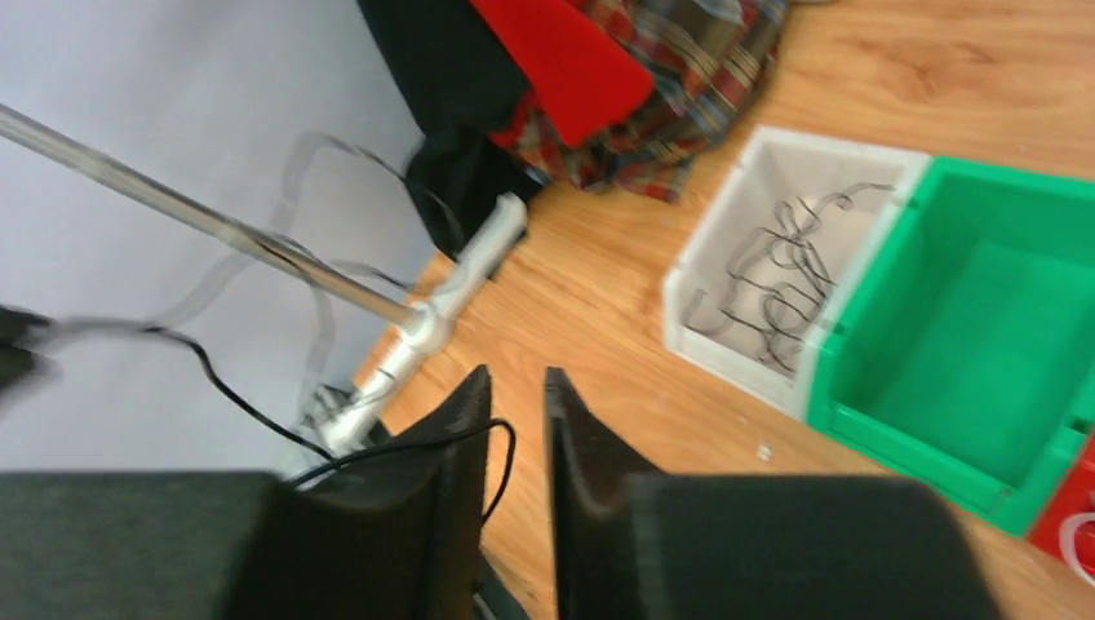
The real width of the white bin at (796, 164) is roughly 117 millimeters.
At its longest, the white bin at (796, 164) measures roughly 182 millimeters.
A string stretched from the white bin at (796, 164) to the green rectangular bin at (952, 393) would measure 188 millimeters.
